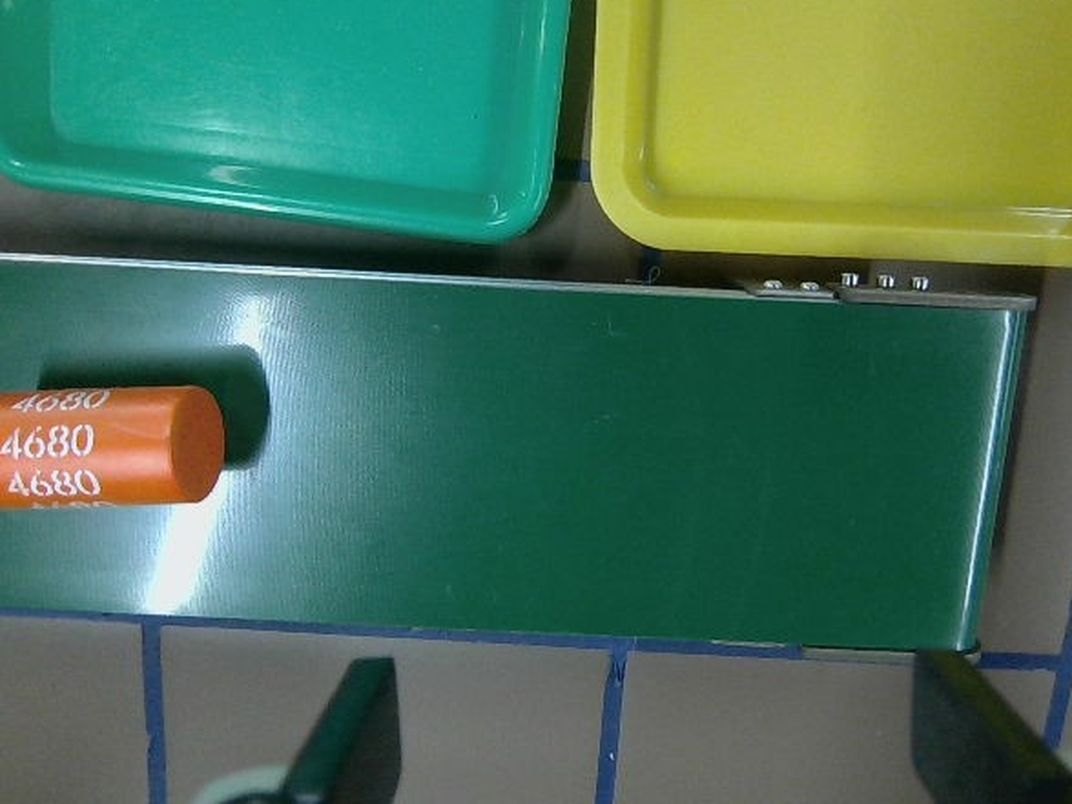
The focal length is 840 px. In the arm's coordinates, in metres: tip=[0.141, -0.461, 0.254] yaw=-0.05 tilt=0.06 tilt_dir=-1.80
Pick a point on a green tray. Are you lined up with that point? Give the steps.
Green tray: pixel (358, 75)
Spot straight below the gripper: (622, 440)
Error right in the image ≈ -0.116 m
Error up in the image ≈ 0.157 m
Image right, in the arm's axes = (cos(yaw), sin(yaw)) = (cos(-0.05), sin(-0.05)) = (0.999, -0.050)
Image up, in the arm's axes = (-sin(yaw), cos(yaw)) = (0.050, 0.999)
Move = error right × image right + error up × image up = -0.116 × (0.999, -0.050) + 0.157 × (0.050, 0.999) = (-0.108, 0.163) m
Target = tip + move = (0.141, -0.461) + (-0.108, 0.163) = (0.033, -0.298) m
Length of the move = √((-0.108)² + 0.163²) = 0.196 m
Lined up (within 0.02 m)? 0.196 ≥ 0.02, so no
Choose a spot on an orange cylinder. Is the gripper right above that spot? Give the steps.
Orange cylinder: pixel (79, 447)
Spot straight below the gripper: (622, 440)
Error right in the image ≈ -0.205 m
Error up in the image ≈ 0.008 m
Image right, in the arm's axes = (cos(yaw), sin(yaw)) = (cos(-0.05), sin(-0.05)) = (0.999, -0.050)
Image up, in the arm's axes = (-sin(yaw), cos(yaw)) = (0.050, 0.999)
Move = error right × image right + error up × image up = -0.205 × (0.999, -0.050) + 0.008 × (0.050, 0.999) = (-0.204, 0.018) m
Target = tip + move = (0.141, -0.461) + (-0.204, 0.018) = (-0.063, -0.443) m
Length of the move = √((-0.204)² + 0.018²) = 0.205 m
Lined up (within 0.02 m)? 0.205 ≥ 0.02, so no
